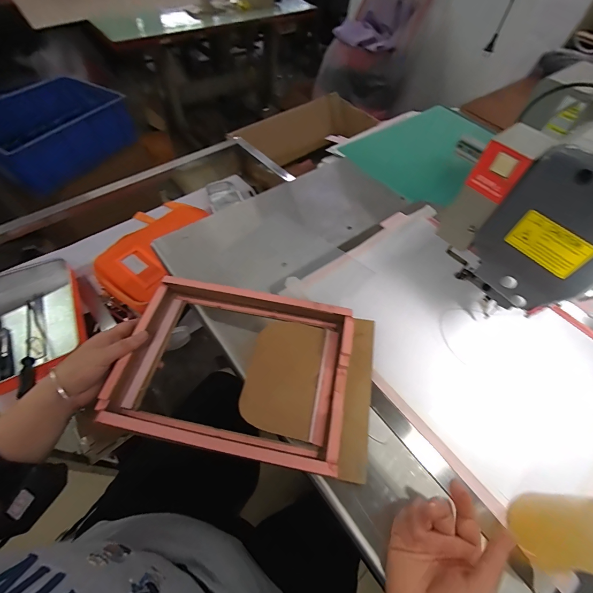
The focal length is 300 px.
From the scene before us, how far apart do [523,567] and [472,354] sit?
229 millimetres

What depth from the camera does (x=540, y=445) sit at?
360 mm

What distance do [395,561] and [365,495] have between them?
63 mm

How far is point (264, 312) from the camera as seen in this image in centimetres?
44.6

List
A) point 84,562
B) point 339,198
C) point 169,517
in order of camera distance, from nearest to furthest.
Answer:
point 84,562 → point 169,517 → point 339,198

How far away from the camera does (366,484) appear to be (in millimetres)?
338

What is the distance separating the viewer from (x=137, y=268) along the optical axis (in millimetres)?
678

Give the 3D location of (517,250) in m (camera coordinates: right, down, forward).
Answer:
(0.226, -0.047, 0.311)

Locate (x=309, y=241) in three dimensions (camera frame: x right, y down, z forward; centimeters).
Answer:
(2.2, -9.6, 53.5)

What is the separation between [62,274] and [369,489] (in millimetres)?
798

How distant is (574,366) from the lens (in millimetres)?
431

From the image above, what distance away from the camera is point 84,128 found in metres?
1.230

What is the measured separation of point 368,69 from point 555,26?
0.765 m

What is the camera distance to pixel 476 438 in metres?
0.373

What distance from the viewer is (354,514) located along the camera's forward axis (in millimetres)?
319

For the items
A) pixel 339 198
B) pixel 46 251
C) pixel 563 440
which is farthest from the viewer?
pixel 46 251

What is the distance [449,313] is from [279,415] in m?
0.291

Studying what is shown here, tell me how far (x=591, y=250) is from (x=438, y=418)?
24.4 centimetres

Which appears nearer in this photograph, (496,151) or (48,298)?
(496,151)

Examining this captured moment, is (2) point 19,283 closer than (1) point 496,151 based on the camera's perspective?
No

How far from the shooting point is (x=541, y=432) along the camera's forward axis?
37.0 centimetres

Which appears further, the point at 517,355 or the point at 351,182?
the point at 351,182

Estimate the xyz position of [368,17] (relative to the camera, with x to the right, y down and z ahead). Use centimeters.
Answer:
(28.6, -110.9, 121.1)
